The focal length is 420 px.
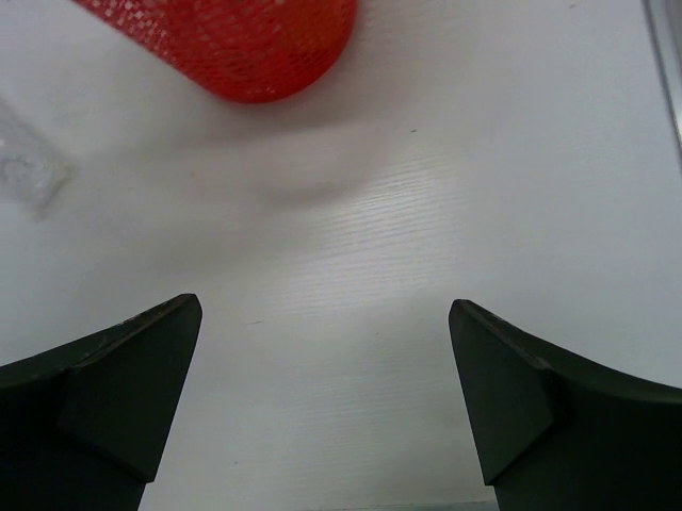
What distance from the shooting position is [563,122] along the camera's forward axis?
330 millimetres

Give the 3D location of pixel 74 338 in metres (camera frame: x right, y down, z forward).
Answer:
(-0.256, 0.073, 0.395)

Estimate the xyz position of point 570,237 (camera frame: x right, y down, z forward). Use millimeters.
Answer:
(177, -19, 320)

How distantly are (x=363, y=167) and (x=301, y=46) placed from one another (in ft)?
0.347

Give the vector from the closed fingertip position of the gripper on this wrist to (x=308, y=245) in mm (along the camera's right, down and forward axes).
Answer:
(-22, -31, 210)

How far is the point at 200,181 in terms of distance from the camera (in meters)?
0.385

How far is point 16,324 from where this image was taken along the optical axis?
409 mm

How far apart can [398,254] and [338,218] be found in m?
0.059

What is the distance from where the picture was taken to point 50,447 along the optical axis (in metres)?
0.074

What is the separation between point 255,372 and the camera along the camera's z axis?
0.357 meters

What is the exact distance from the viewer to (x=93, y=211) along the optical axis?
0.404 m

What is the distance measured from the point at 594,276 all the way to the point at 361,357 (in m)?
0.190

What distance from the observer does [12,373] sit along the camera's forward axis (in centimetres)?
7.9

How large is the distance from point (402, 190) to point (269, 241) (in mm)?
123

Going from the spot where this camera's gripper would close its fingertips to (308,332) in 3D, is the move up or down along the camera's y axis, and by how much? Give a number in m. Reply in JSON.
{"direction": "down", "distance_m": 0.043}

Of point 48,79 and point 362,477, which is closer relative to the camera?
point 362,477

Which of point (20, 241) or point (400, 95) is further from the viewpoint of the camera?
point (20, 241)

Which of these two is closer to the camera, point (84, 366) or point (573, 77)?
point (84, 366)

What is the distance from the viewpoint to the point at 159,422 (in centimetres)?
11.7

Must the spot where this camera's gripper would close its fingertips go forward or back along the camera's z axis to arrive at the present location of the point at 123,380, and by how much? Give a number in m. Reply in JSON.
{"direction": "back", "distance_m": 0.051}

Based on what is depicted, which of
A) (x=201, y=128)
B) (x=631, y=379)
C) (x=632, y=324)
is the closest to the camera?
(x=631, y=379)

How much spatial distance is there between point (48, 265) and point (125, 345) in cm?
39.2

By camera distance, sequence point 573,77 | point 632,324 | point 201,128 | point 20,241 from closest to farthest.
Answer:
1. point 632,324
2. point 573,77
3. point 201,128
4. point 20,241

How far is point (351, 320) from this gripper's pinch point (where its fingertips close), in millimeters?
200

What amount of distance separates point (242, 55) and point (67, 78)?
0.256m

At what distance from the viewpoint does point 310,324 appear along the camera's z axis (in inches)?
13.85

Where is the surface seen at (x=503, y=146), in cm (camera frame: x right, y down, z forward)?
(13.1, -9.4, 33.7)
